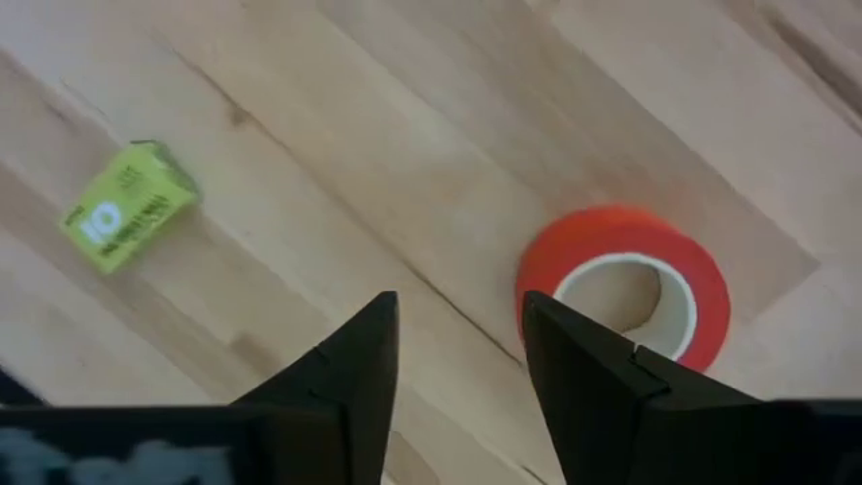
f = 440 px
Within 20 millimeters, is the end effector aimed at the red tape roll? Yes or no?
=> No.
Distance of the red tape roll from the lens? Give it in mm.
=> Its depth is about 146 millimeters.
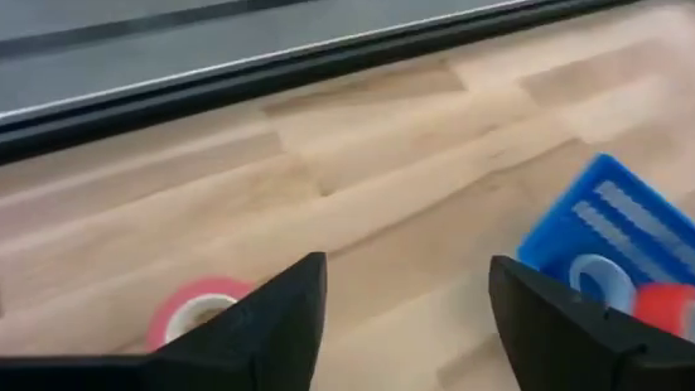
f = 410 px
Distance of the pink tape roll at x=210, y=295 from the lens? Give it in mm.
=> Its depth is about 224 millimeters.
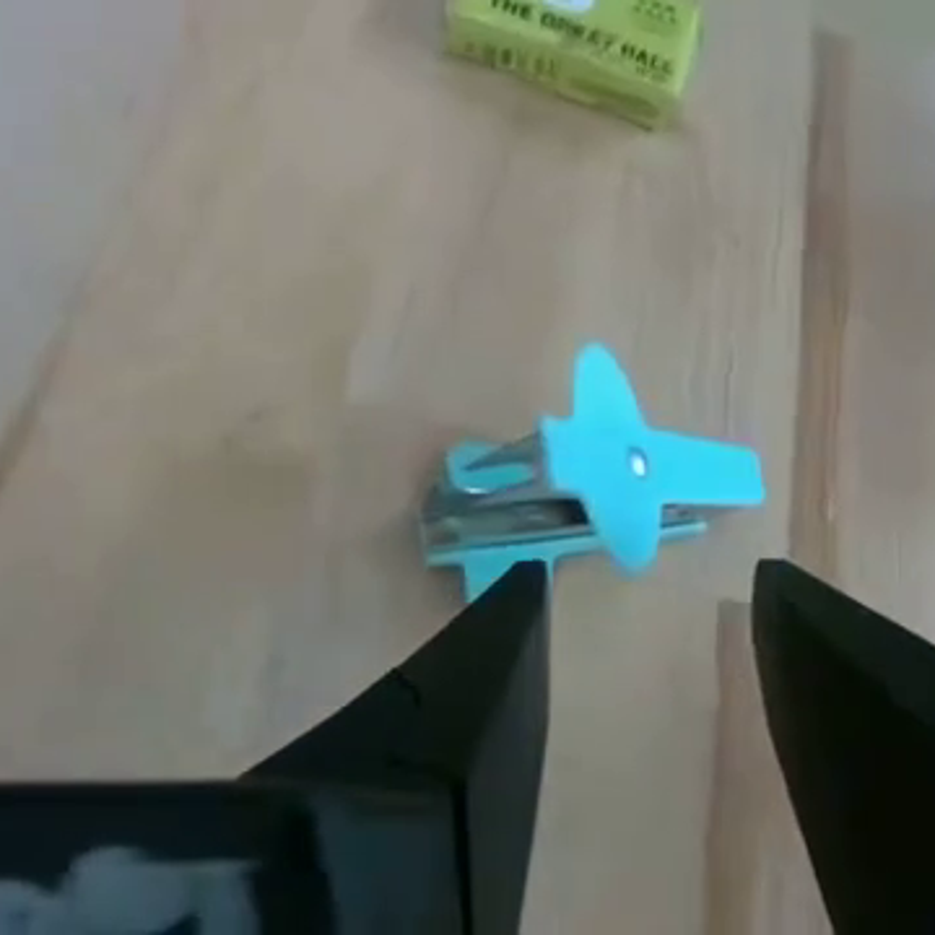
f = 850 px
Distance of the yellow-green box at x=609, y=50 from the lens? Give it in mm.
=> Its depth is about 178 millimeters.
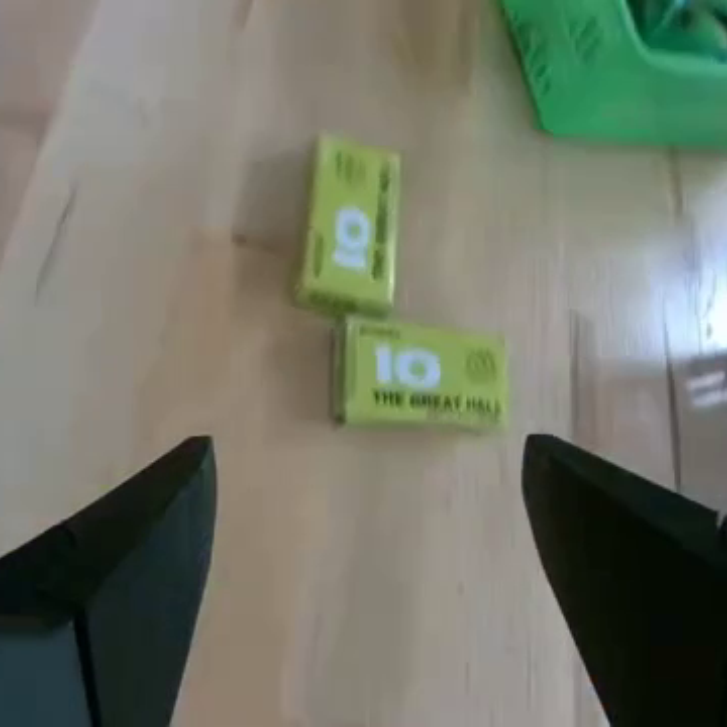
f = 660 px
Distance of the small green box at x=348, y=275 from the lens? Give it in mm.
=> Its depth is about 194 millimeters.
